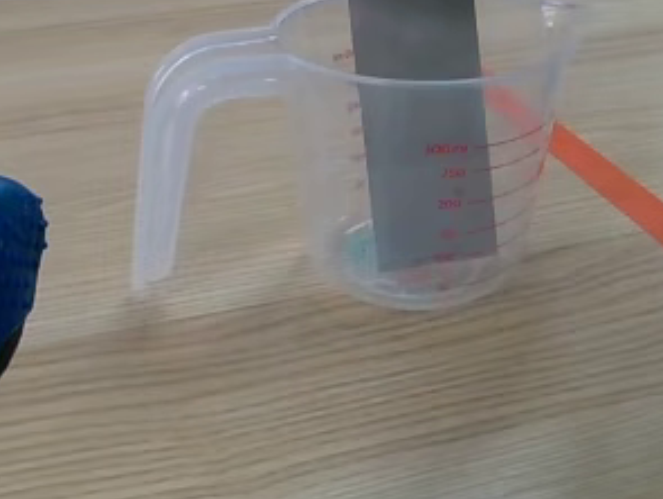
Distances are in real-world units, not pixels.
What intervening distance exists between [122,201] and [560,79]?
0.180 m

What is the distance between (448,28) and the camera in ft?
0.984

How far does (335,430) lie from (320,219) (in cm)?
7.0

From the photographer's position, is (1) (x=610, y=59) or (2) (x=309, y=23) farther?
(1) (x=610, y=59)

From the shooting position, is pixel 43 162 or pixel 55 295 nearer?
pixel 55 295

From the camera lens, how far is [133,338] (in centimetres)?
27.8

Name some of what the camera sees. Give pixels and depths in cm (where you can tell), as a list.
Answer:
- grey metal strip (414, 39): 29.8 cm
- clear measuring cup (232, 77)

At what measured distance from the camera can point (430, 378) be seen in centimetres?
26.4

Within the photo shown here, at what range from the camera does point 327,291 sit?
0.988 feet

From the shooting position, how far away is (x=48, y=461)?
0.761ft

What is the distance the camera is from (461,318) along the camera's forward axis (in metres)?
0.290

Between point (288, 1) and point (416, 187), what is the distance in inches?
13.83

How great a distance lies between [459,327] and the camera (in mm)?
285

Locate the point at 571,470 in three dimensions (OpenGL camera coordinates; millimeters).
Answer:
(62, -58, -234)

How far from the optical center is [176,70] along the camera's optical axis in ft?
0.874

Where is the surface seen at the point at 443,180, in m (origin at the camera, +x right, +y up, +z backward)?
(0.031, 0.019, -0.250)

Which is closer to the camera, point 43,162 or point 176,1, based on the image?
point 43,162

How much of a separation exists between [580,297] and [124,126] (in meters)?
0.223
